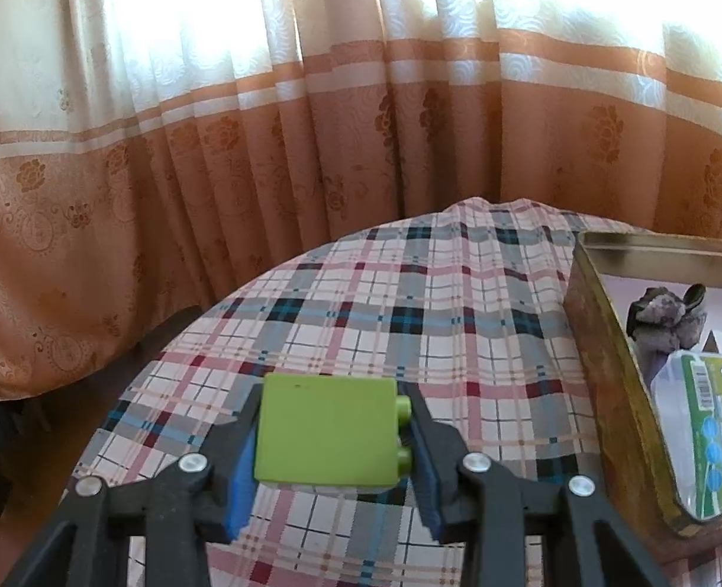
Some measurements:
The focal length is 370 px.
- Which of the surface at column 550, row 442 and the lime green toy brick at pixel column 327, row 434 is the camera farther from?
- That's the surface at column 550, row 442.
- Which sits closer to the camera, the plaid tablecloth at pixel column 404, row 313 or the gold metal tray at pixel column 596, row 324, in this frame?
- The gold metal tray is closer.
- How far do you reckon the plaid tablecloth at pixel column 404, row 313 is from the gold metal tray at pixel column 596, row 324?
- approx 12.4 cm
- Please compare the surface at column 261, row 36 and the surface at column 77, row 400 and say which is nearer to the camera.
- It's the surface at column 261, row 36.
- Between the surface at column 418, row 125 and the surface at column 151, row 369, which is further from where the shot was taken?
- It's the surface at column 418, row 125.
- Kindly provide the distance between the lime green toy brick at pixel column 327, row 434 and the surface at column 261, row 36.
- That's roughly 66.6 cm.
